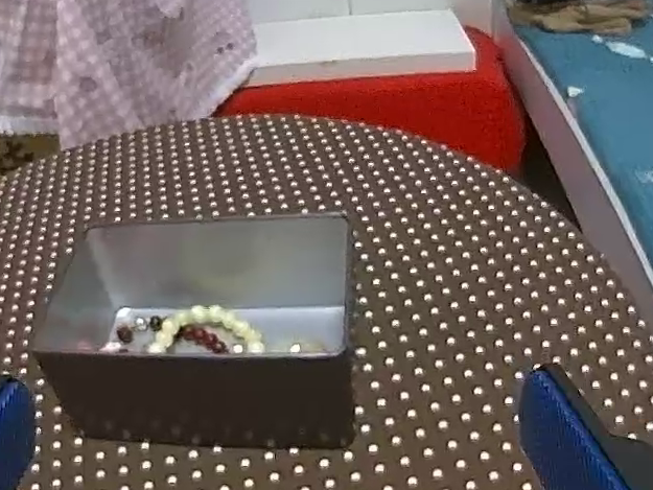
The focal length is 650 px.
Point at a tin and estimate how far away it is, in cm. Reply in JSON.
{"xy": [197, 400], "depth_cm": 27.7}
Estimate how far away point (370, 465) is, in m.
0.28
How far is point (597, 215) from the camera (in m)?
0.97
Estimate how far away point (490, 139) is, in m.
1.45
